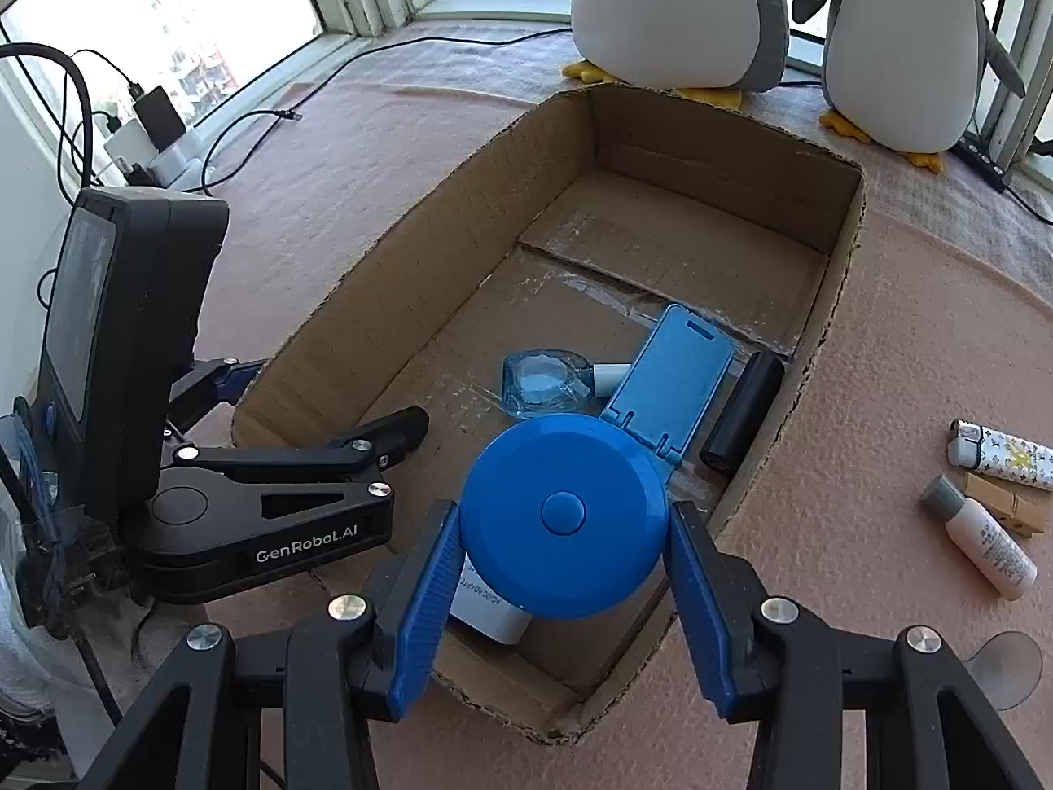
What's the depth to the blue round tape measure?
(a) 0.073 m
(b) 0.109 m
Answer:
b
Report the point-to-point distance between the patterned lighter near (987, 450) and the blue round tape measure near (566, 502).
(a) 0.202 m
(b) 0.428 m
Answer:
a
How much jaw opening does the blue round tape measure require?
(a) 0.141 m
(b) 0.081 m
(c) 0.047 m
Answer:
c
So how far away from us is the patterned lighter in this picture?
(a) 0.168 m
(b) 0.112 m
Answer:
a
